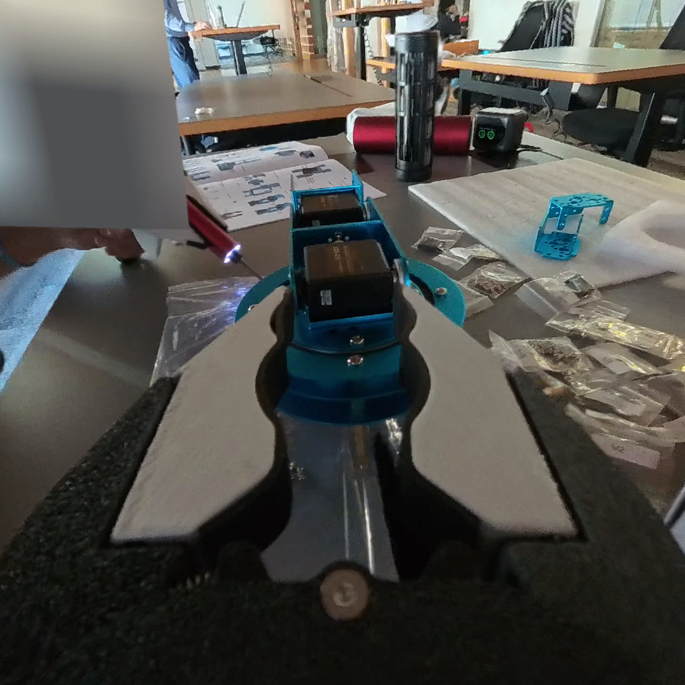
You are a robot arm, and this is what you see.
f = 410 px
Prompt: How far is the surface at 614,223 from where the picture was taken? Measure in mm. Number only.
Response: 432

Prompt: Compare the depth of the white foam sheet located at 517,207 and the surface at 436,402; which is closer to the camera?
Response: surface at 436,402

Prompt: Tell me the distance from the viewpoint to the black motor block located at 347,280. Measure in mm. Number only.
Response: 169

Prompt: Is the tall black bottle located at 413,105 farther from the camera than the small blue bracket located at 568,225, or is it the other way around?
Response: tall black bottle

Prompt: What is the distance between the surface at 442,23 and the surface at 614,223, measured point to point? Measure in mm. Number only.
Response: 5054

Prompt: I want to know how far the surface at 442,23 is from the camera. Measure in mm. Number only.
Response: 4231

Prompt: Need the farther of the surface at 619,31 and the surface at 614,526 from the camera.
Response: surface at 619,31

